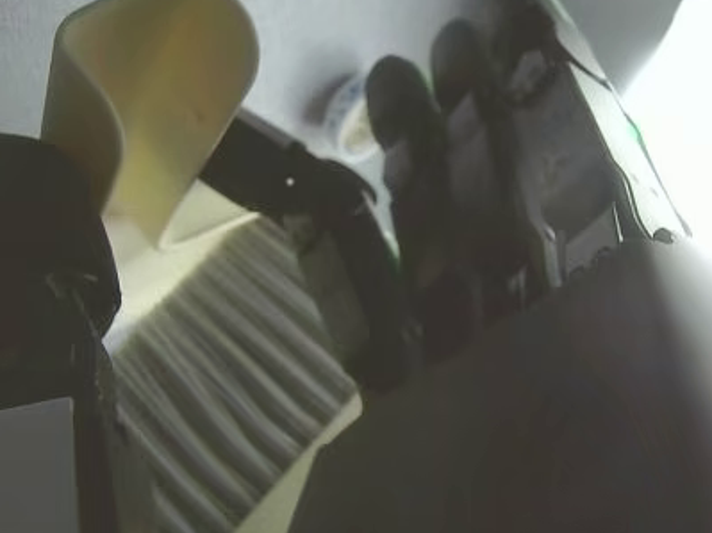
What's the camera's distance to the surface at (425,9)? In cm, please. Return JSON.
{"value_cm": 29.0}
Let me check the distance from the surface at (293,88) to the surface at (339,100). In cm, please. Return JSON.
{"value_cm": 2.4}
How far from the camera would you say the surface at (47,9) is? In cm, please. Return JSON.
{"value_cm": 15.8}
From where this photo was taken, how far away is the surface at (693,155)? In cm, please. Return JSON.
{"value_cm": 30.4}
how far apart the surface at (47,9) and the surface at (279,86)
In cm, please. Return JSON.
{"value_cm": 10.0}
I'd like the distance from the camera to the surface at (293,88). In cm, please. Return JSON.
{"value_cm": 25.3}
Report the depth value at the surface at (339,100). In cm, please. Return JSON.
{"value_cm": 26.8}
